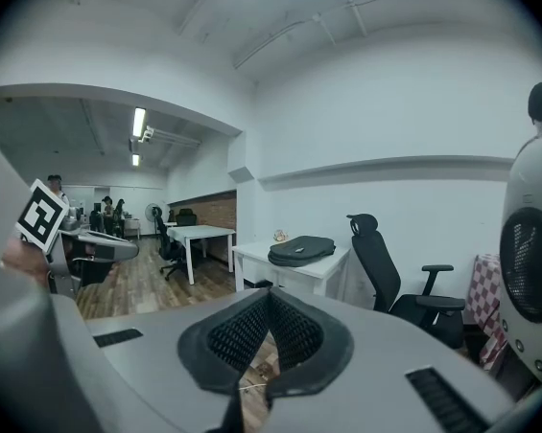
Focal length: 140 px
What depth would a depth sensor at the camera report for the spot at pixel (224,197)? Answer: 260 cm.
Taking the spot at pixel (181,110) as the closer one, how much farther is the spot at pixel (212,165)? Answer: 149 cm.
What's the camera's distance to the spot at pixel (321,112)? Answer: 123 cm.
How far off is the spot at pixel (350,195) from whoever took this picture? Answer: 126 cm.
